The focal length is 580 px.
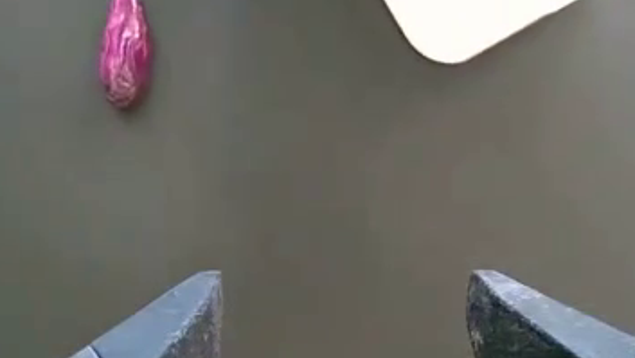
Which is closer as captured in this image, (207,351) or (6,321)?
(207,351)

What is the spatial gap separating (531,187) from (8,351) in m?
0.258

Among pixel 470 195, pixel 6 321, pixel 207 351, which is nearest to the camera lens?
pixel 207 351

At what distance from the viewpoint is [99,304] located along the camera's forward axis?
25.4 cm

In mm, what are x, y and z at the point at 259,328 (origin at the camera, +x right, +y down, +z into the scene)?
(-26, 68, 264)

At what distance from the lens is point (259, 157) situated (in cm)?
27.8

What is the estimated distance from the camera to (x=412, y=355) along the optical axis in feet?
0.900

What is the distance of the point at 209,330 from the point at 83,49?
0.717 ft

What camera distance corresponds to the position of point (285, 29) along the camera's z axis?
0.955ft

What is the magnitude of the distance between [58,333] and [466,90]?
0.226 metres

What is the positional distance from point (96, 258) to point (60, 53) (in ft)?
0.317

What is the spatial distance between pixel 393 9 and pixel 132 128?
0.139 meters

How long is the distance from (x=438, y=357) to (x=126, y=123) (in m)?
0.183

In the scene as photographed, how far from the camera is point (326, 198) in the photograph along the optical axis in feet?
0.918

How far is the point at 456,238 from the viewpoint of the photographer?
0.288 meters

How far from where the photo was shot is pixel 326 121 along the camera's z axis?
0.287 m

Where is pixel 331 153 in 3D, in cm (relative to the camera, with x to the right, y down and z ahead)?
(0.7, -1.2, 28.4)

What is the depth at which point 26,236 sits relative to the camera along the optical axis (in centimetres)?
25.5

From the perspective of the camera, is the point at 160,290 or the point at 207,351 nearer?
the point at 207,351

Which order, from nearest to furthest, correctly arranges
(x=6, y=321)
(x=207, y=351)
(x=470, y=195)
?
(x=207, y=351), (x=6, y=321), (x=470, y=195)

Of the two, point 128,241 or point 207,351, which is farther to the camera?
point 128,241

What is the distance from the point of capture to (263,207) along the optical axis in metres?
0.274

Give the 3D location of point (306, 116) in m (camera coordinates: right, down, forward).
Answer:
(-0.005, -0.030, 0.285)
